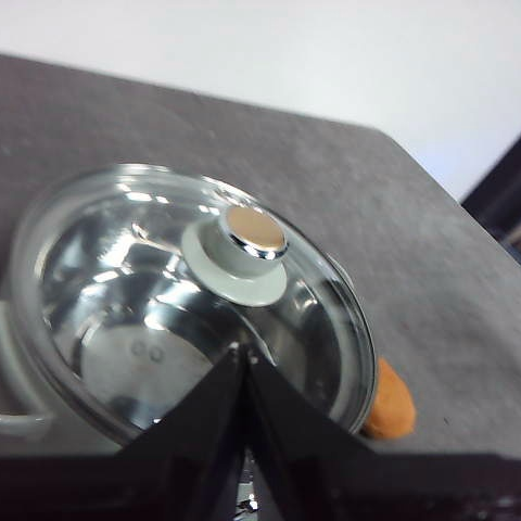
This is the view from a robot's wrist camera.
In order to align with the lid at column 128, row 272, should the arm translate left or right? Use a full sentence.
Relative to the end effector, the lid at column 128, row 272 falls on the left.

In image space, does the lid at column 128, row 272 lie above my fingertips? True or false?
True.

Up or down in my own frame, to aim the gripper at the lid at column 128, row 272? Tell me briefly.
Move the gripper down.

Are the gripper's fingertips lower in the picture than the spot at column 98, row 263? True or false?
True.

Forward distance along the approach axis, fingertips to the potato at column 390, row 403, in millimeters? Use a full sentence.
For the fingertips to be even with the potato at column 390, row 403, the arm must advance 282 mm.

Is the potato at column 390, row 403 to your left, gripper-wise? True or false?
false

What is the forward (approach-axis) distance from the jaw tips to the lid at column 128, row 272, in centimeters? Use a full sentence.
In the gripper's forward direction, the gap from the tips to the lid at column 128, row 272 measures 24.5 cm.

